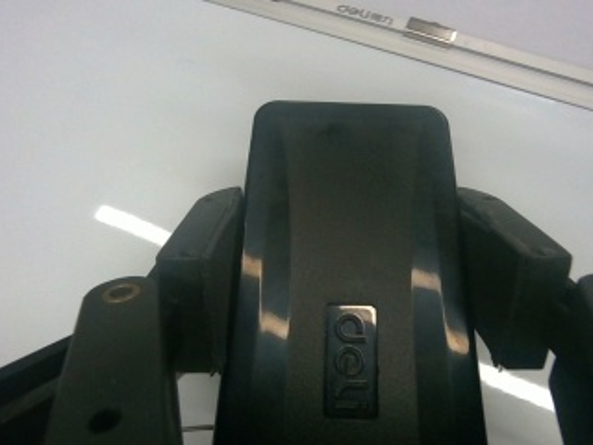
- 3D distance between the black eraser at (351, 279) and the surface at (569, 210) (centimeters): 9
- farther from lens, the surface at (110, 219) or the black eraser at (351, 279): surface at (110, 219)
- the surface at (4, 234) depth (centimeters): 12
